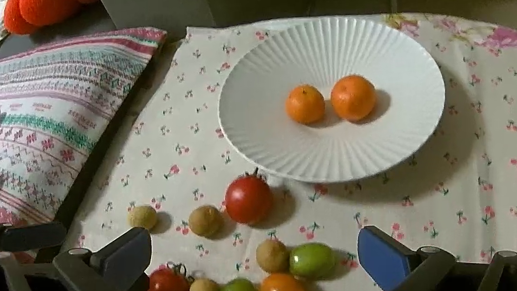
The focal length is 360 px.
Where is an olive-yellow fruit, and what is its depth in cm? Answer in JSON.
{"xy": [205, 221], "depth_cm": 29.3}
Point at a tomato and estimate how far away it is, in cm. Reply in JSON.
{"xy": [247, 195], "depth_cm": 28.4}
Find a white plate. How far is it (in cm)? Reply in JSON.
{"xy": [317, 52], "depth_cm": 37.5}
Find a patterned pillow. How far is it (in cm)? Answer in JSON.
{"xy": [56, 96], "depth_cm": 39.8}
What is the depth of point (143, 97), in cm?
45.0
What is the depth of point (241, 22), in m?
0.52
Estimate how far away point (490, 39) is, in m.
0.36
